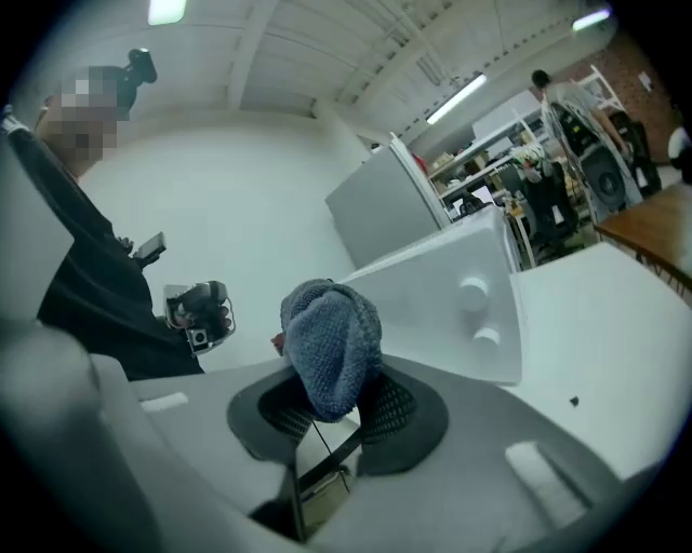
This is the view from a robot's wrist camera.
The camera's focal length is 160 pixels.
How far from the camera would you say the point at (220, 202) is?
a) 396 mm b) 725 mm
b)
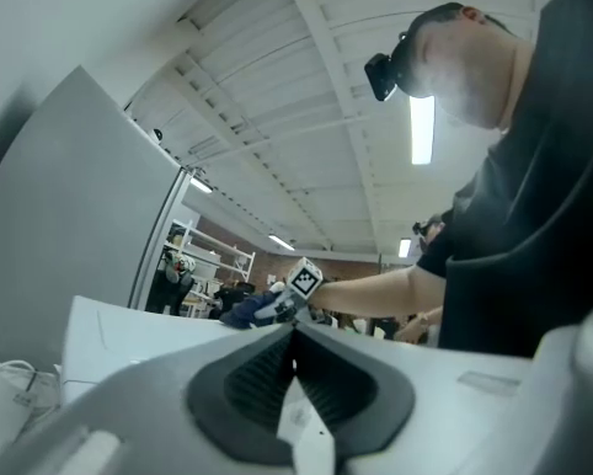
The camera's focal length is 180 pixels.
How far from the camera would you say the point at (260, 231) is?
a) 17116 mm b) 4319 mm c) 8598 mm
b)
